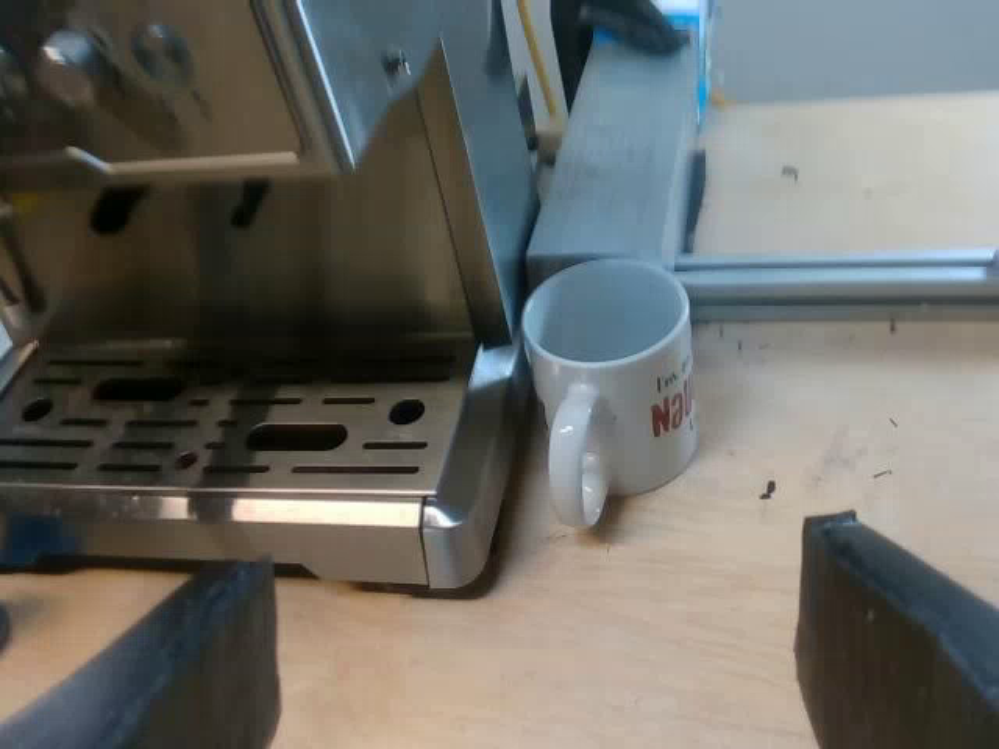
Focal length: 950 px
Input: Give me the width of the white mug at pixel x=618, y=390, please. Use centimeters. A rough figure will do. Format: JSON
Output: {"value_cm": 7}
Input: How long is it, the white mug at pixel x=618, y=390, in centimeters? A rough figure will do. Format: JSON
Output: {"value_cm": 12}
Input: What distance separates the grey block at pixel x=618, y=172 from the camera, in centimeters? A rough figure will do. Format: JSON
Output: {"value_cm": 58}
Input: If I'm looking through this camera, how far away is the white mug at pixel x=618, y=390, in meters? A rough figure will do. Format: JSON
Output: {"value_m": 0.44}
